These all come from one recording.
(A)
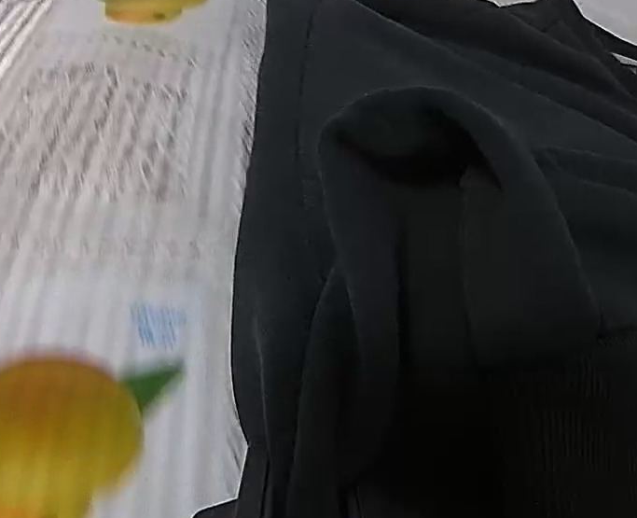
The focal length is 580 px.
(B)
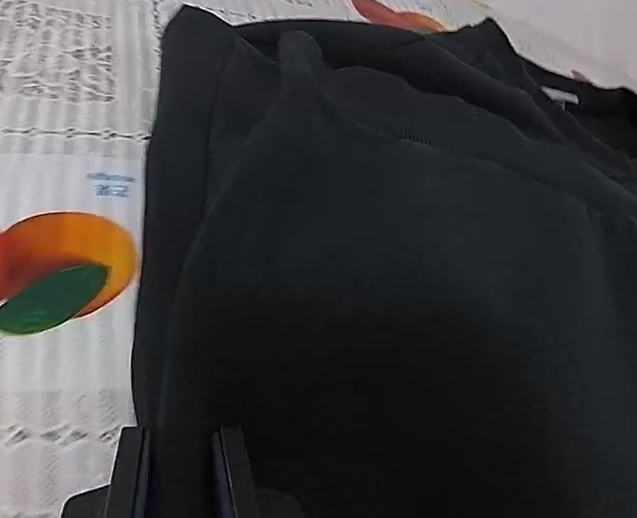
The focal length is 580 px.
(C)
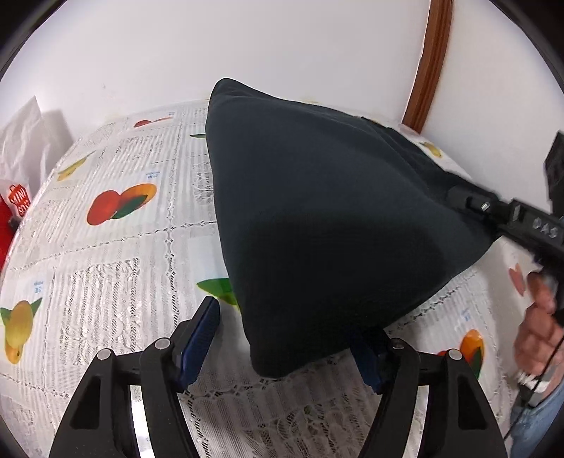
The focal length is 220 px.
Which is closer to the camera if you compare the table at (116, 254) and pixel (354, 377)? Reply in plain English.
The closer one is pixel (354, 377).
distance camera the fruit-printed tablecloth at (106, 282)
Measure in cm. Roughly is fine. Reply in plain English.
Estimated at 12 cm.
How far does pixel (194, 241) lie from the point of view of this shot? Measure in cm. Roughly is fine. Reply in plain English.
About 15 cm from the camera.
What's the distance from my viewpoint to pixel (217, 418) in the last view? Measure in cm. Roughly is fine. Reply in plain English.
Roughly 8 cm from the viewpoint.
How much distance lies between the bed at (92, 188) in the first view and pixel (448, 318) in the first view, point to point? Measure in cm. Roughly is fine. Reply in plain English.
Best guess: 14 cm.
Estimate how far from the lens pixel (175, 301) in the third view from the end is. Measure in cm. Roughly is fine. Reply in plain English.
17 cm from the camera.
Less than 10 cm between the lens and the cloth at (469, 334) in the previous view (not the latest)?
no
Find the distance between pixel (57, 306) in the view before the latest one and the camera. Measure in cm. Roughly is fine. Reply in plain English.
Roughly 16 cm.
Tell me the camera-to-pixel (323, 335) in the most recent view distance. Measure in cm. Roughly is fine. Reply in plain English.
It's roughly 10 cm from the lens.
